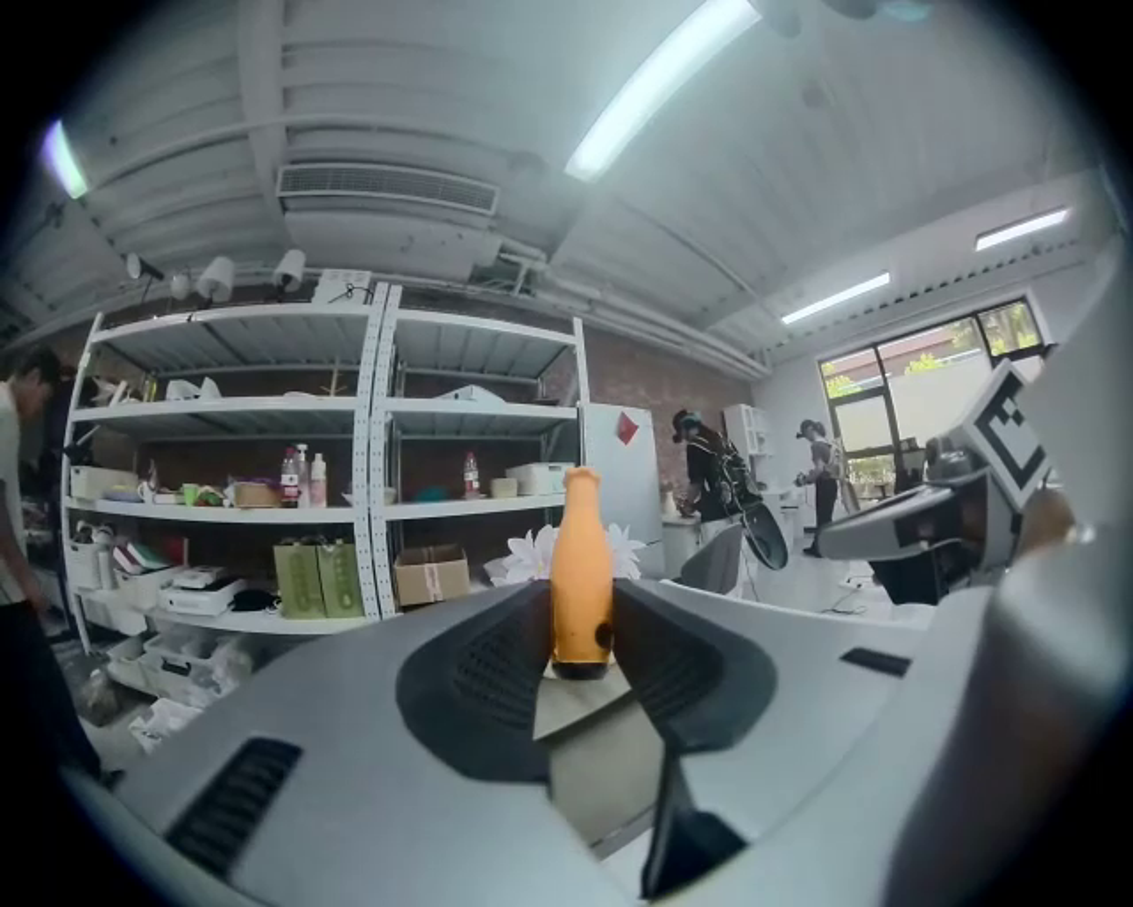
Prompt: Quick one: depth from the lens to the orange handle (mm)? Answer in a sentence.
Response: From where the picture was taken, the orange handle is about 99 mm away.

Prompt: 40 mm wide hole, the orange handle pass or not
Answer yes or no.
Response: Yes.

